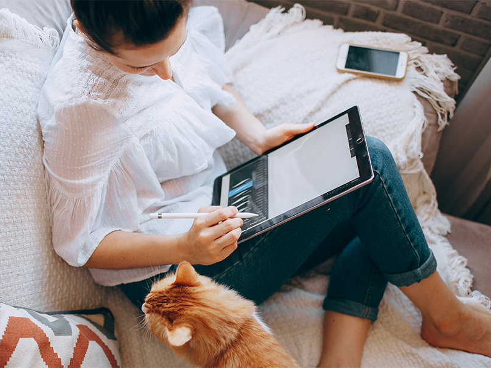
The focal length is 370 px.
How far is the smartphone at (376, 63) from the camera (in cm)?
115.2
